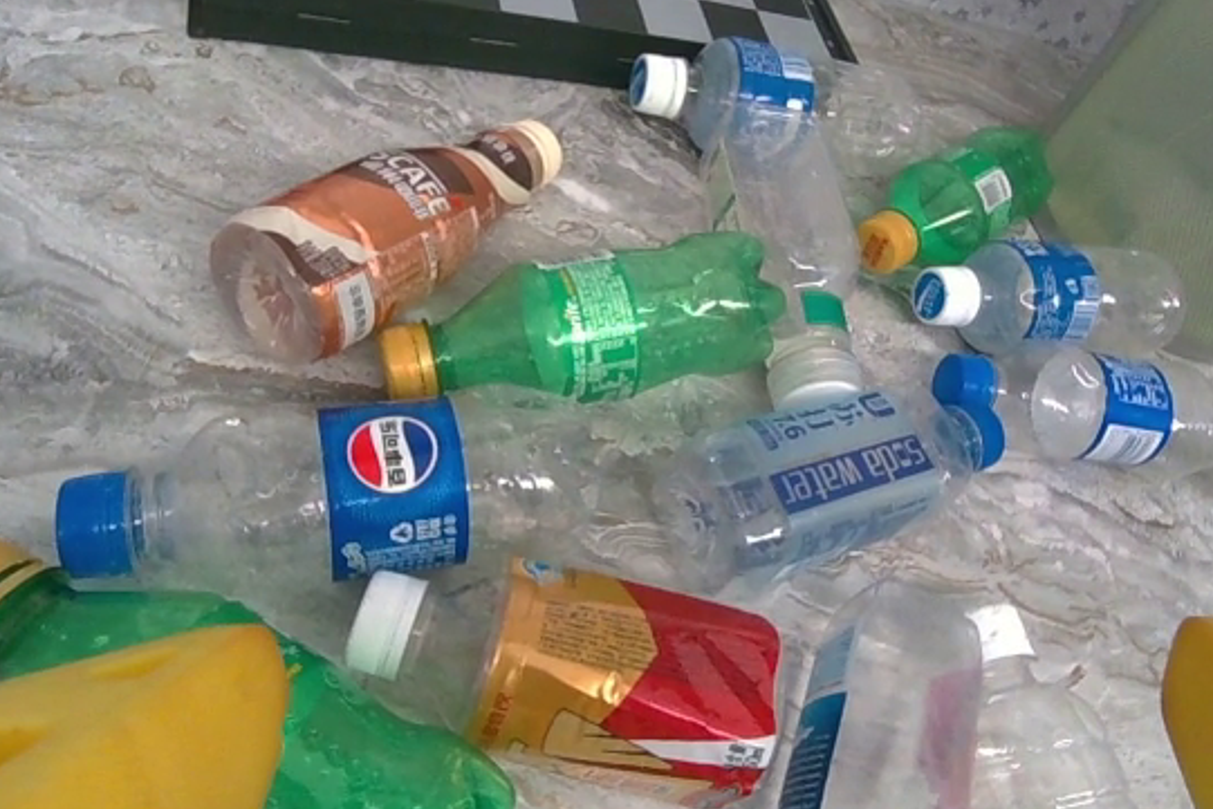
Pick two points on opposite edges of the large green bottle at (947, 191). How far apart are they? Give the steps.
Physical size ≈ 5.4 cm
Opposite edges: (931, 160), (976, 248)
Apparent size = √((976 - 931)² + (248 - 160)²) = 99 px
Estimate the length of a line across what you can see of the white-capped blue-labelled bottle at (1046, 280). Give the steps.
Physical size ≈ 5.2 cm
Opposite edges: (1045, 343), (1048, 245)
Apparent size = √((1048 - 1045)² + (343 - 245)²) = 98 px
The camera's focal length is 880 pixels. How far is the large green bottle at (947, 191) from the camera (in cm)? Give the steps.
Depth = focal length · physical size / apparent size = 880 · 5.4 / 99 = 48.0 cm
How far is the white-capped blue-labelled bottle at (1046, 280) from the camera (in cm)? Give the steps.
Depth = focal length · physical size / apparent size = 880 · 5.2 / 98 = 46.7 cm
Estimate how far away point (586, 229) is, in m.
0.430
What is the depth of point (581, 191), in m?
0.444
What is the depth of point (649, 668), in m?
0.262
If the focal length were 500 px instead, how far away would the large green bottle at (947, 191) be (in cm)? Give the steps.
Depth = focal length · physical size / apparent size = 500 · 5.4 / 99 = 27.3 cm
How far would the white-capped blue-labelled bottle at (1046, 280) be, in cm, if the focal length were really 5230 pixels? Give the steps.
Depth = focal length · physical size / apparent size = 5230 · 5.2 / 98 = 277.5 cm
